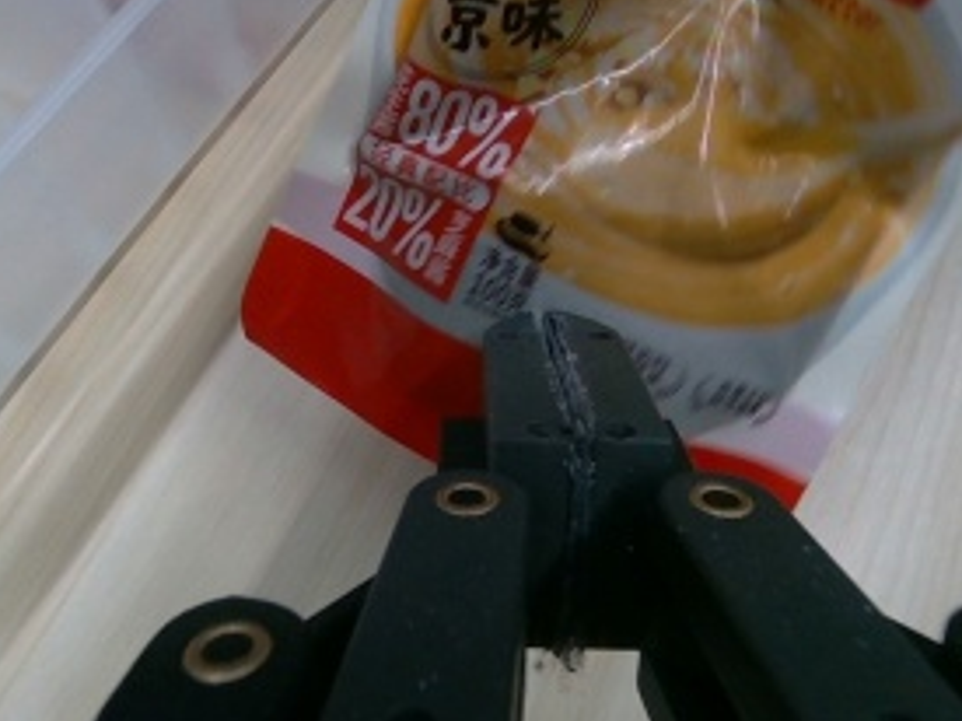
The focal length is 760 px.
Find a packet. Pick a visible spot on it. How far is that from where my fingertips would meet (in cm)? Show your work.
Where the fingertips would meet: at (544, 379), depth ≈ 11.4 cm
Packet: at (662, 131), depth ≈ 11.5 cm
Ahead = object depth − fingertip depth = 11.5 − 11.4 = 0.1 cm
Right of the fingertips ≈ 1.8 cm
Down from the fingertips ≈ -3.8 cm
Total distance = √(ahead² + right² + down²) = √(0.1² + 1.8² + (-3.8)²) = 4.2 cm
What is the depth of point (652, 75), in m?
0.116
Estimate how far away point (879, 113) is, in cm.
11.6
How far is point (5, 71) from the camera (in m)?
0.179
